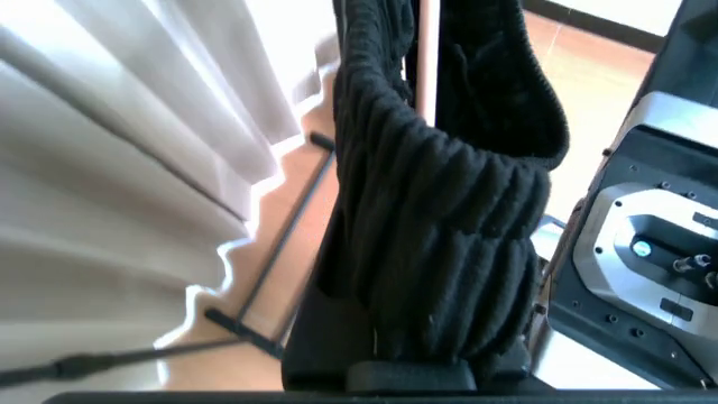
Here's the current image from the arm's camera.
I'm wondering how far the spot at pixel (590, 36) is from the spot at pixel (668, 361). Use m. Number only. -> 1.707
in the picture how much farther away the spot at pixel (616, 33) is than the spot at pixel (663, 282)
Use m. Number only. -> 1.184
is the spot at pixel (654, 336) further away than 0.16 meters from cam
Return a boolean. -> True
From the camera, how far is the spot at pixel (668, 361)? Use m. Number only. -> 0.362
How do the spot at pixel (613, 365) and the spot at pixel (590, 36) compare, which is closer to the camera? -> spot at pixel (613, 365)
